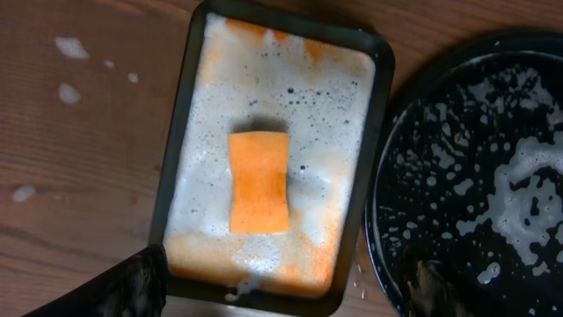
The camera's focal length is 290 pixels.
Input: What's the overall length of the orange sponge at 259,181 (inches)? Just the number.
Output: 3.7
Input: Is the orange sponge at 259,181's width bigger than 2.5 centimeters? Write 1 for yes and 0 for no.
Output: 1
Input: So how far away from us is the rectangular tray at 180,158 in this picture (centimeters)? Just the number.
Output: 27.8
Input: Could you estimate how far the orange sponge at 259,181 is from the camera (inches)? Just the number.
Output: 10.5
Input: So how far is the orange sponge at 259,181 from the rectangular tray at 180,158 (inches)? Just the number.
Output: 3.2
